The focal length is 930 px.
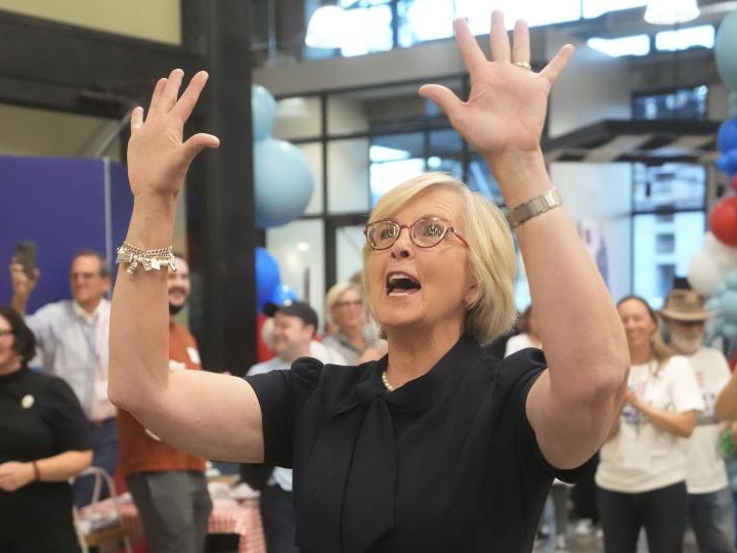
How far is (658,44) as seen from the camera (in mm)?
10742

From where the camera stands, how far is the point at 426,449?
124 cm

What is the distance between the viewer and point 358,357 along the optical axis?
4.29 meters

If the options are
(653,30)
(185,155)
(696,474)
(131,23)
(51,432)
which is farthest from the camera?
(653,30)

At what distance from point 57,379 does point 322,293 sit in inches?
348

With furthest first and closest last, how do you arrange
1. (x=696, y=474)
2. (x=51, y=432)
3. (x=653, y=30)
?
1. (x=653, y=30)
2. (x=696, y=474)
3. (x=51, y=432)

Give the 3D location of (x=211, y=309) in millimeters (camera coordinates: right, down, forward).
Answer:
(-936, 199, 5589)

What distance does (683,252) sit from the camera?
10.9 meters

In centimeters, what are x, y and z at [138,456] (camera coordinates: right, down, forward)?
(-88, 69, 362)

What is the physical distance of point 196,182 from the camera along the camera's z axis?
18.3 feet

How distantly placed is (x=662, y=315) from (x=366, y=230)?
335 centimetres

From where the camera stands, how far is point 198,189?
5561 mm

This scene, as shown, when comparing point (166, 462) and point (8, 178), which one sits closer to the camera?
point (166, 462)

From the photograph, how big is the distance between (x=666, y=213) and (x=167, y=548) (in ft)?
29.1

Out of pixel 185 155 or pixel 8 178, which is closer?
pixel 185 155

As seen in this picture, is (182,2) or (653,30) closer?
(182,2)

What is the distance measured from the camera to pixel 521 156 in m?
1.04

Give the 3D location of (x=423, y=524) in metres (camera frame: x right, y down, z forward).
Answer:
(0.07, 0.32, 1.19)

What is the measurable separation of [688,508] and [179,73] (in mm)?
3285

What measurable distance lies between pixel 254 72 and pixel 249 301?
699 centimetres

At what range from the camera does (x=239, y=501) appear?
4324 mm

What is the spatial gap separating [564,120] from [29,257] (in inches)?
284

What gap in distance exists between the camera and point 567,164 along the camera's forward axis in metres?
10.5
